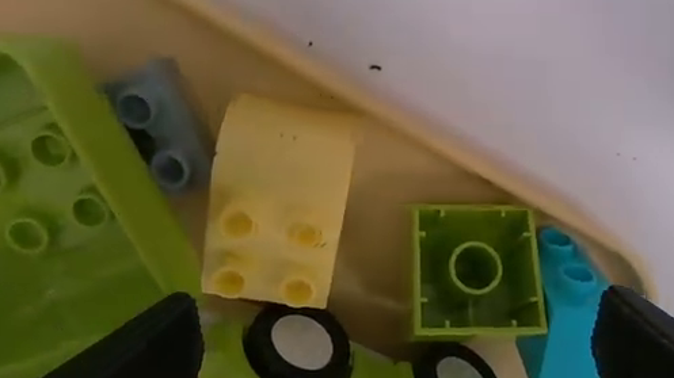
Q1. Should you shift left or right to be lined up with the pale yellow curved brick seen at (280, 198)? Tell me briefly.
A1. Left, that's it.

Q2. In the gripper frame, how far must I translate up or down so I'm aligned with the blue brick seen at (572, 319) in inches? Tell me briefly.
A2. Roughly 0.9 in down.

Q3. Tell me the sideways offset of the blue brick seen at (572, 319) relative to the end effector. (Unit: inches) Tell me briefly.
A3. About 1.6 in to the right, I think.

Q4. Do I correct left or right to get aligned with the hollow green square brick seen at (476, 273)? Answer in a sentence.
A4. It's right for the hollow green square brick seen at (476, 273).

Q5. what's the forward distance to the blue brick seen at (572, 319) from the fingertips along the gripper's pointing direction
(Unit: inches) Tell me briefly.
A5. Roughly 0.9 in.

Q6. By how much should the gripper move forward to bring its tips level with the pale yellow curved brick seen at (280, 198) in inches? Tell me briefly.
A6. Approximately 1.3 in.

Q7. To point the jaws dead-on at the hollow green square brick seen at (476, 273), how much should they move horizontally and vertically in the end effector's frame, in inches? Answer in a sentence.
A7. In the gripper's own frame, pointing the fingers straight at the hollow green square brick seen at (476, 273) calls for a shift of 0.8 in to the right and 0.9 in down.

